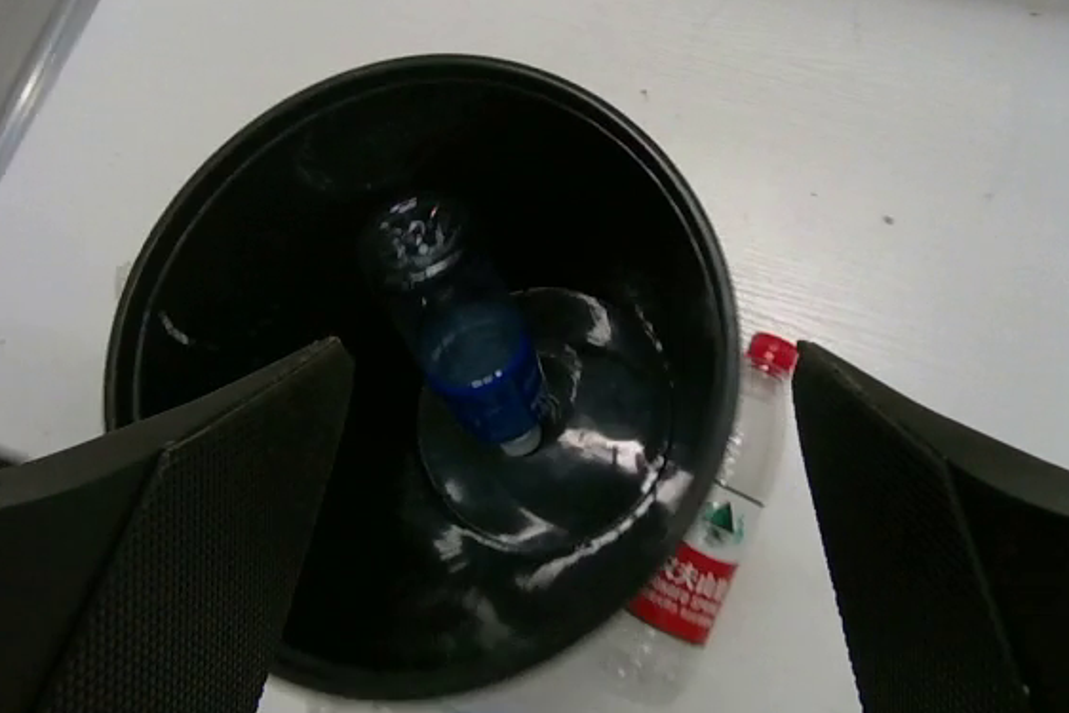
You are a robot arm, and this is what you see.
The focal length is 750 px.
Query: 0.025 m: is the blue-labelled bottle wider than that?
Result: Yes
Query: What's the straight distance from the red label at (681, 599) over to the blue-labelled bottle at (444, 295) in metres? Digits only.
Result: 0.222
